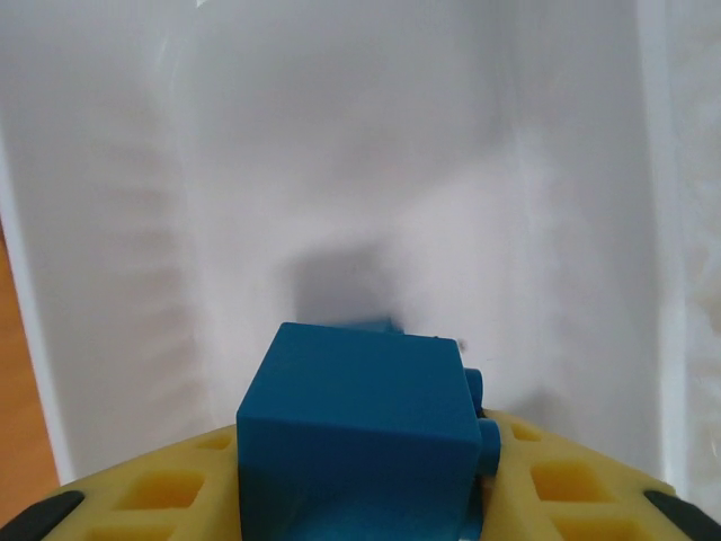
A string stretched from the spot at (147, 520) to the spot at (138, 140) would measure 5.6 in.
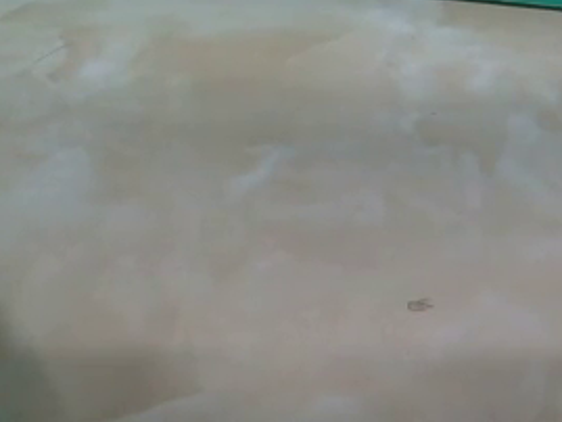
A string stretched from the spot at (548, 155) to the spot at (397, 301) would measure 2.1 in.
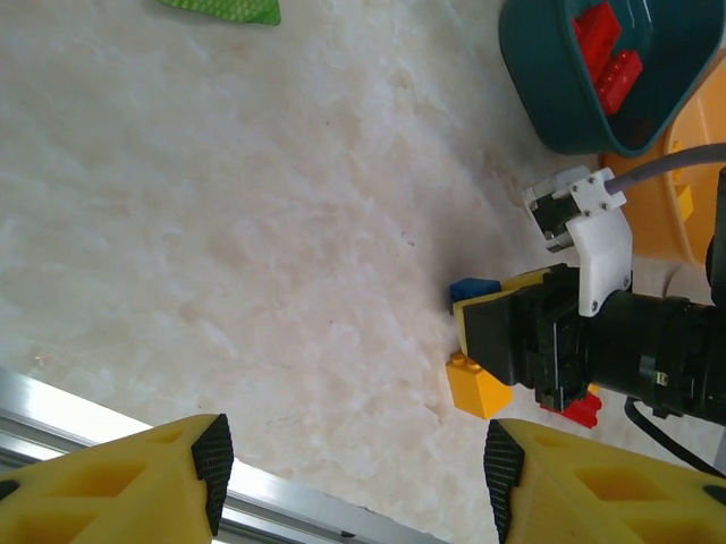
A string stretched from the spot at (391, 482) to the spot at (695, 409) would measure 7.7 in.
